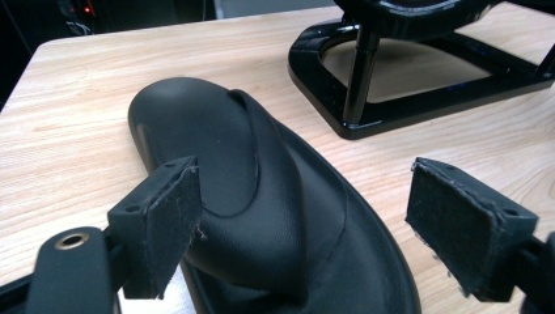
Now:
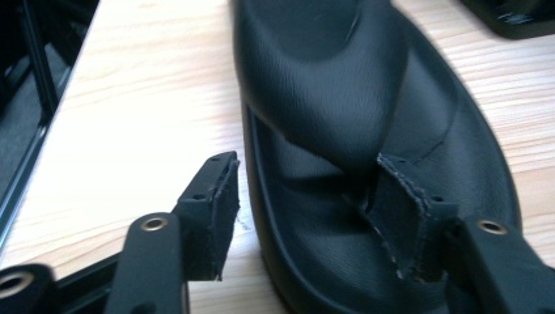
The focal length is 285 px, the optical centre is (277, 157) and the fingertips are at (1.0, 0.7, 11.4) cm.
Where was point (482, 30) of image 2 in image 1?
[334, 132]
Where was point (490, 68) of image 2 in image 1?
[343, 165]
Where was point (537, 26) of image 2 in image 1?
[367, 130]
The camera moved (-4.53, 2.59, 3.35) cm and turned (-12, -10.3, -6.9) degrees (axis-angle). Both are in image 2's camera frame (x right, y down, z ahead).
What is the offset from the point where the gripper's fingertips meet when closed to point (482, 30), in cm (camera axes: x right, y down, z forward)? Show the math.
Same point in image 1: (334, 132)
Lens distortion: small
Without the rotation = (334, 132) rotated by (12, 10.3, 6.9) degrees = (400, 78)
Parallax in x = 400 - 482 = -82 px
Pixels from centre = 400 - 277 = 123 px
Depth = (focal length * move right - pixels from centre * move ahead) / parallax = (285 * (-4.53) - 123 * 3.35) / (-82) = (-1291.05 - 412.05) / (-82) = -1703.1 / (-82) = 20.8 cm
Right of the camera = (x - centre x) * depth / focal length = (482 - 277) * 20.8 / 285 = 15.0 cm
Down from the camera = (y - centre y) * depth / focal length = (30 - 157) * 20.8 / 285 = -9.3 cm
Offset = (right, down, depth) - fingertips = (15.0, -9.3, 20.8) - (1.0, 0.7, 11.4) = (14.0, -10.0, 9.4) cm
Between the fingers? no
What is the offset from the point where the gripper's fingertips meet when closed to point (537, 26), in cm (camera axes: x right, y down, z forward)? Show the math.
Same point in image 1: (367, 130)
Lens distortion: small
Without the rotation = (367, 130) rotated by (12, 10.3, 6.9) degrees = (440, 79)
Parallax in x = 440 - 537 = -97 px
Pixels from centre = 440 - 277 = 163 px
Depth = (focal length * move right - pixels from centre * move ahead) / parallax = (285 * (-4.53) - 163 * 3.35) / (-97) = (-1291.05 - 546.05) / (-97) = -1837.1 / (-97) = 18.9 cm
Right of the camera = (x - centre x) * depth / focal length = (537 - 277) * 18.9 / 285 = 17.2 cm
Down from the camera = (y - centre y) * depth / focal length = (26 - 157) * 18.9 / 285 = -8.7 cm
Offset = (right, down, depth) - fingertips = (17.2, -8.7, 18.9) - (1.0, 0.7, 11.4) = (16.2, -9.4, 7.5) cm
Between the fingers? no
